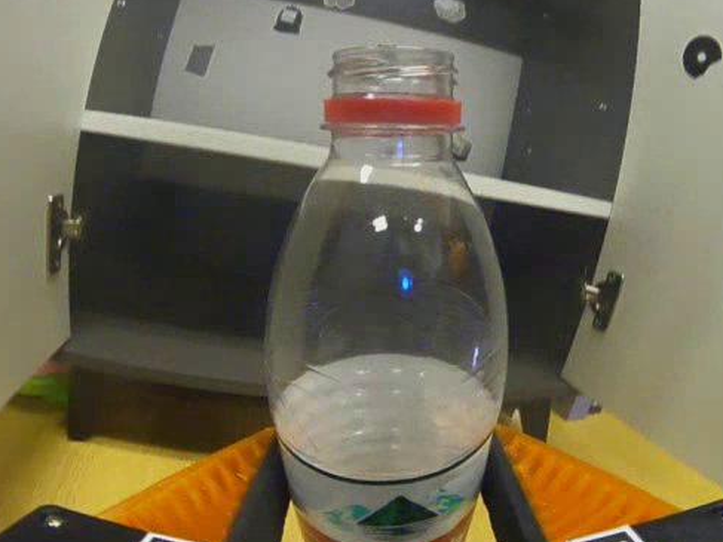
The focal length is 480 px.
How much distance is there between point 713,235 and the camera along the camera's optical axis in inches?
11.37

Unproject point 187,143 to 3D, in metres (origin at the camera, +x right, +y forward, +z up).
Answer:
(-0.133, 0.329, 0.105)

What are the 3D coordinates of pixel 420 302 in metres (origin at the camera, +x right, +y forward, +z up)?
(0.011, 0.091, -0.007)

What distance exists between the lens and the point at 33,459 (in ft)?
1.121

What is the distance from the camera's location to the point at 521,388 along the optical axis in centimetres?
44.8

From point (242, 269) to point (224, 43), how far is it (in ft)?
1.095

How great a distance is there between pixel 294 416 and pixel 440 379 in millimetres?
34

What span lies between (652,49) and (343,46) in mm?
384

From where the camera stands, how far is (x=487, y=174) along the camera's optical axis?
0.654 meters

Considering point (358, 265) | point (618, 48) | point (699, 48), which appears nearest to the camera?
point (358, 265)

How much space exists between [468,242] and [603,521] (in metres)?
0.080

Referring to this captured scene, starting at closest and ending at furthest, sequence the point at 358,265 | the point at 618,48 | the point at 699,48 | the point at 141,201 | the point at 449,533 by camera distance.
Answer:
1. the point at 358,265
2. the point at 449,533
3. the point at 699,48
4. the point at 618,48
5. the point at 141,201

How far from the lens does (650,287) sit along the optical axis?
1.165ft

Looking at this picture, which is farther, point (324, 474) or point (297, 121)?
point (297, 121)

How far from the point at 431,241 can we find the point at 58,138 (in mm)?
290

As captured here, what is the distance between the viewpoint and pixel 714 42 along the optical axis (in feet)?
0.856

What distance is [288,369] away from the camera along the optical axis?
102 millimetres

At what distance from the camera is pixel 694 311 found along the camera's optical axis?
1.001 ft

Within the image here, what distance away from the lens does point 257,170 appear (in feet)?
1.811

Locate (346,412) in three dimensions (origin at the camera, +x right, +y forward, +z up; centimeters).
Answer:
(-0.3, 9.6, -3.4)

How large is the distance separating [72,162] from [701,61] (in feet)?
1.668

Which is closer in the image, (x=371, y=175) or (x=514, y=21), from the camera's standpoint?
(x=371, y=175)

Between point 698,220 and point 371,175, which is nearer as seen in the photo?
point 371,175
